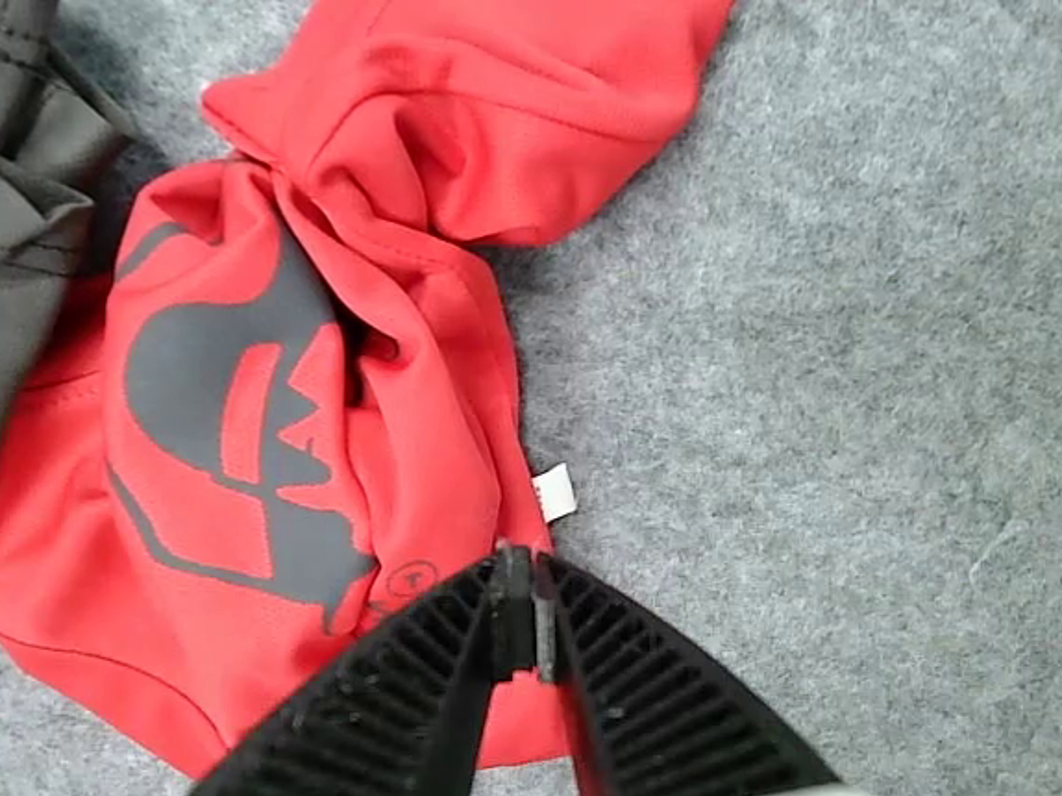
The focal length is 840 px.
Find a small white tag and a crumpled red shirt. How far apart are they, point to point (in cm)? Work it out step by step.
Small white tag: pixel (552, 491), depth ≈ 22.5 cm
Crumpled red shirt: pixel (346, 371), depth ≈ 17.7 cm
Difference across the image ≈ 5.1 cm
Depth difference = 22.5 - 17.7 = 4.8 cm
Distance = √(difference across the image² + depth difference²) = √(5.1² + 4.8²) = 7.0 cm
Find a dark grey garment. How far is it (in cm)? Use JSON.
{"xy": [41, 165], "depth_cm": 19.2}
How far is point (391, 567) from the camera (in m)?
0.174
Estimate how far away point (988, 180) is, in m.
0.211
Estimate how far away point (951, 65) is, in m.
0.205
